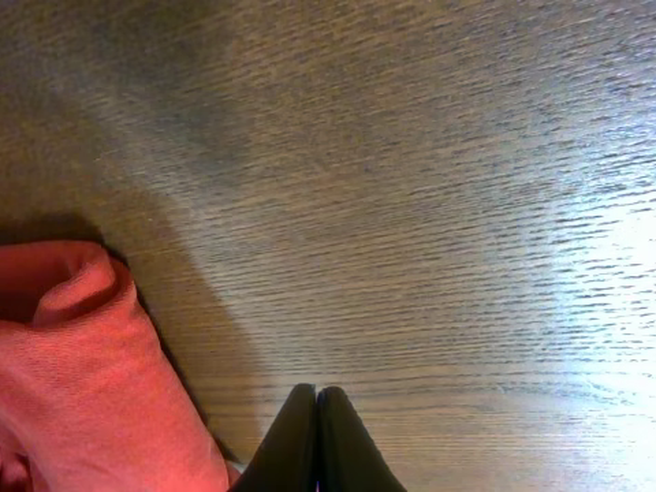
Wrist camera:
Operator: What's the camera depth reading for pixel (101,204) in cm? No need to be exact.
Robot: 14 cm
Operator: What's the distance to pixel (97,209) from the camera position in cm? No need to be exact.
Robot: 14 cm
Operator: What's the depth to pixel (282,436) in cm? No need to be exact.
Robot: 7 cm
Operator: Guess how far pixel (365,414) is from the lens. I need it in cm. No need to be exact.
Robot: 18 cm
Operator: the depth at pixel (301,466) in cm? No need to be exact.
Robot: 6 cm
